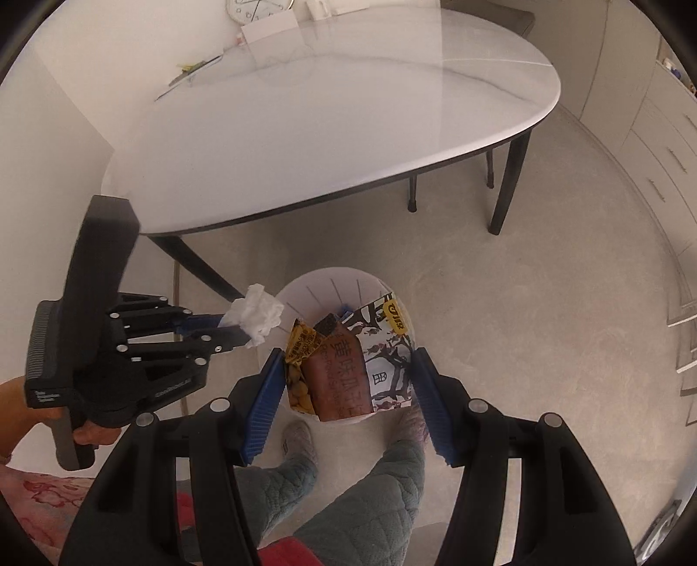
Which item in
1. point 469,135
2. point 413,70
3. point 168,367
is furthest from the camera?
point 413,70

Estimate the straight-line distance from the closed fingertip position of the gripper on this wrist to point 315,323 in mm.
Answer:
395

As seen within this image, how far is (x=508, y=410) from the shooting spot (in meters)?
0.733

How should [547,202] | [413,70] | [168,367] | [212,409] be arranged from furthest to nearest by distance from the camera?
[547,202], [413,70], [168,367], [212,409]

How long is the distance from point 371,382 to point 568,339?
3.516ft

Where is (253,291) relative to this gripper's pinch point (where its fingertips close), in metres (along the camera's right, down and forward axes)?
(-0.082, -0.033, 0.091)

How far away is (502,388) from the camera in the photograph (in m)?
0.767

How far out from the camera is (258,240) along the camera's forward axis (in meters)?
1.152

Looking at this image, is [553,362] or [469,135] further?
[553,362]

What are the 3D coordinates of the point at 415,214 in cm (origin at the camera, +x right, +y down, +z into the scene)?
(28.1, -30.2, 106.3)

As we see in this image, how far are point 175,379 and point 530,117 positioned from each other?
43.9 centimetres

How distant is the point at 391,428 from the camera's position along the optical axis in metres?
0.792

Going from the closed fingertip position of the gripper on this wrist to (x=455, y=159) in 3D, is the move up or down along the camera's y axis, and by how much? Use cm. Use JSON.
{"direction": "up", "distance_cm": 16.4}

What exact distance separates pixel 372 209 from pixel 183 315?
1022mm

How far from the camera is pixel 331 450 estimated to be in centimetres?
79.2

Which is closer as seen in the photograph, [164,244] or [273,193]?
[273,193]

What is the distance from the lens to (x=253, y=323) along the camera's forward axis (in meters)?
0.207

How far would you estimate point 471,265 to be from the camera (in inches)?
37.12

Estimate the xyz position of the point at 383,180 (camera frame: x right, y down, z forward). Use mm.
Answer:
(33, -99, 233)

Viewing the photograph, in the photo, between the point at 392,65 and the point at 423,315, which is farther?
the point at 423,315

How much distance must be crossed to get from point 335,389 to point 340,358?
1.4 cm

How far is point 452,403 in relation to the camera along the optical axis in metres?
0.072

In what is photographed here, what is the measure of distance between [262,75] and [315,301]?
1.583ft

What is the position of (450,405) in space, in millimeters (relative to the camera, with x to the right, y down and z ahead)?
(31, 35, 71)

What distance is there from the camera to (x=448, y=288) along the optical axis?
93.1 cm

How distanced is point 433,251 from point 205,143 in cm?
86.3

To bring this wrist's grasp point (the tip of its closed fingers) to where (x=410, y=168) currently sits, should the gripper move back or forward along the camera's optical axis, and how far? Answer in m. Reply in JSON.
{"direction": "forward", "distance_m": 0.099}
